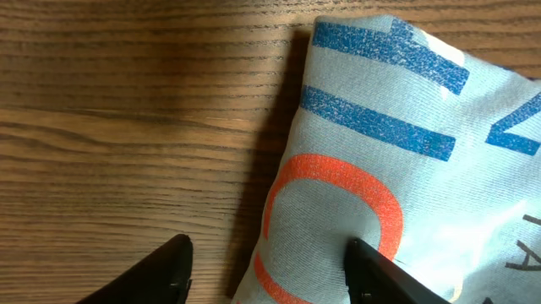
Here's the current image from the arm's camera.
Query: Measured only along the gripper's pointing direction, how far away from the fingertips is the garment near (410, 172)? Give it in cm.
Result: It's 1.2 centimetres.
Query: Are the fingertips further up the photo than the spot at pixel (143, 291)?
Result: Yes.
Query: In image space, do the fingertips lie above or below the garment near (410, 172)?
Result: The fingertips appear below the garment near (410, 172) in the image.
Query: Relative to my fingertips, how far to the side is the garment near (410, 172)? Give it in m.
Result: Probably 0.049 metres to the right.
